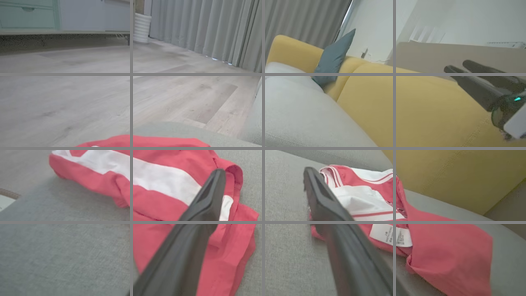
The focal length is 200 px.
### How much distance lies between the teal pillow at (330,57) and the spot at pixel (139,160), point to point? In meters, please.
Just about 1.932 metres.

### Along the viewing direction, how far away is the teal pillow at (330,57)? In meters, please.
It's roughly 1.784 metres from the lens.

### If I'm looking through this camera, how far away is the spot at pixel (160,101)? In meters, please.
1.382 metres, roughly.

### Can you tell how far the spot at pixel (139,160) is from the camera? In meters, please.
Roughly 0.252 metres.

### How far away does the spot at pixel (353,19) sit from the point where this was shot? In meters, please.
2.689 metres, roughly.

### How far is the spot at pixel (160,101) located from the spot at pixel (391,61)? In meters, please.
Around 1.812 metres, point to point.

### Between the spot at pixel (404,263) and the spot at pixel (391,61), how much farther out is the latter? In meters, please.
by 1.331 metres

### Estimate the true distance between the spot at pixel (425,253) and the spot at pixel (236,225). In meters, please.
About 0.246 metres.

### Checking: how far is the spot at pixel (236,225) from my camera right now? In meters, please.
Estimated at 0.235 metres.

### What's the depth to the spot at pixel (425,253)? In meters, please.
The spot at pixel (425,253) sits about 0.251 metres away.

